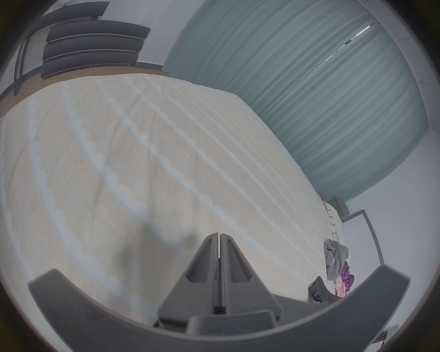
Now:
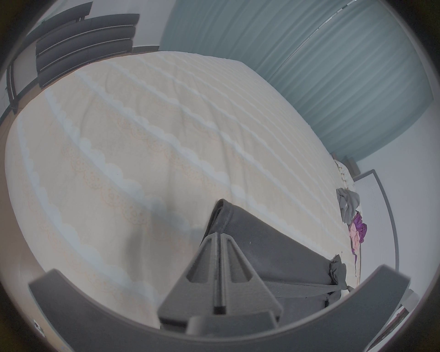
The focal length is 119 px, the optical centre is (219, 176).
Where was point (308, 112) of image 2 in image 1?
[300, 152]
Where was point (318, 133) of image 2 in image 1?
[308, 173]
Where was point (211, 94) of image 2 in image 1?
[169, 144]
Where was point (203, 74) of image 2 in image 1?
[173, 110]
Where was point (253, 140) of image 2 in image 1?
[213, 225]
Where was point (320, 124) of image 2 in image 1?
[312, 164]
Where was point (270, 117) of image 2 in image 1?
[254, 170]
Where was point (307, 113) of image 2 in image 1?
[299, 152]
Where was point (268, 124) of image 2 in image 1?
[248, 183]
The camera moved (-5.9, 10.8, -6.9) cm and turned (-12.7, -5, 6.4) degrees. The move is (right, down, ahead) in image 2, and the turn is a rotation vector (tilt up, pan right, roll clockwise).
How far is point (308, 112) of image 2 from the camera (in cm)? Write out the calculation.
Match in image 1: (300, 152)
Lens distortion: too large to triangulate
Estimated depth ≈ 112.0 cm
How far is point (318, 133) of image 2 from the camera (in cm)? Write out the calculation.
Match in image 1: (308, 173)
Lens distortion: too large to triangulate
Estimated depth ≈ 122.5 cm
